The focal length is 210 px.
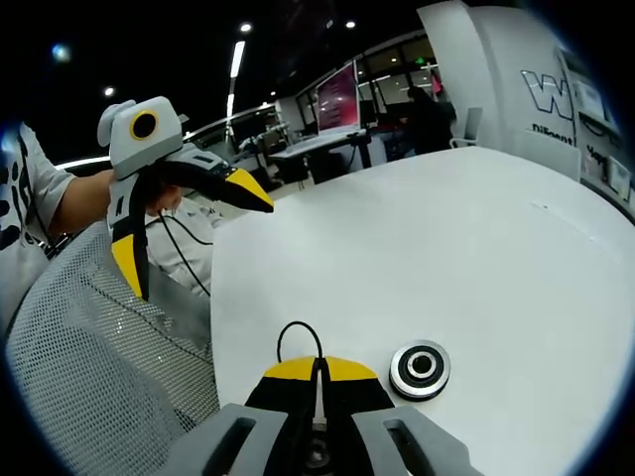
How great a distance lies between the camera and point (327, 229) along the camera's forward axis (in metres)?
0.316

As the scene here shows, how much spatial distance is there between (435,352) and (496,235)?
0.206 m

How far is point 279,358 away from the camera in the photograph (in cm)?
15.8

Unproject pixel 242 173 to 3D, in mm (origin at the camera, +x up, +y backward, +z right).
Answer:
(63, -152, -62)

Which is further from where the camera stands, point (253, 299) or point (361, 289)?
point (253, 299)

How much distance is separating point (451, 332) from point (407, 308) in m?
0.047

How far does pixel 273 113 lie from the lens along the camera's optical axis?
3820 mm

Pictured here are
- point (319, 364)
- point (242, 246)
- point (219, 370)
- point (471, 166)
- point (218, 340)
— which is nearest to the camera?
point (319, 364)

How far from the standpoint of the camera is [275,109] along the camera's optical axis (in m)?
3.797

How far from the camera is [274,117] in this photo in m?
3.823

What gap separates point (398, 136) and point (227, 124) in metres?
3.798

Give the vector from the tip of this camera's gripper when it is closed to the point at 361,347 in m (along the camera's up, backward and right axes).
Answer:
(-0.014, -0.027, 0.029)

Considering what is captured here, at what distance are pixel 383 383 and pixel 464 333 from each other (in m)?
0.078

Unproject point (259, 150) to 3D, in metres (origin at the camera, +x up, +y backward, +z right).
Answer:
(1.584, -2.910, -0.936)

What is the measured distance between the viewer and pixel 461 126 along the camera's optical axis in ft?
4.606

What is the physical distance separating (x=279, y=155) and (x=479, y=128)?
1761mm

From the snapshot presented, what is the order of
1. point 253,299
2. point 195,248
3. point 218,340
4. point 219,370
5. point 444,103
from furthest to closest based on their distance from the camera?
point 444,103
point 195,248
point 253,299
point 218,340
point 219,370

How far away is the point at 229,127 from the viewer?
3575mm

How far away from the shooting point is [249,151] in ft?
9.466

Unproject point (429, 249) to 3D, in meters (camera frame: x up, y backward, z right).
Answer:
(0.003, -0.225, 0.129)

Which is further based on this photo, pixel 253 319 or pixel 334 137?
pixel 334 137

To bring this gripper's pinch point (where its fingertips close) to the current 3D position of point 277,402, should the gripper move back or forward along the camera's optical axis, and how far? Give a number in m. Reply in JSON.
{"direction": "back", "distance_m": 0.066}

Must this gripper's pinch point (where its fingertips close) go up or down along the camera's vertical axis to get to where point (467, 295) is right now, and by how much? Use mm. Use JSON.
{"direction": "up", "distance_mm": 21}

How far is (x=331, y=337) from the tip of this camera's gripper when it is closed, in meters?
0.044

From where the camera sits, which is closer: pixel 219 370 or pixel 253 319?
pixel 219 370

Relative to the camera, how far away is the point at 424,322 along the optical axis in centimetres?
15.4

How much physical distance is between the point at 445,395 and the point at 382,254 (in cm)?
17.0
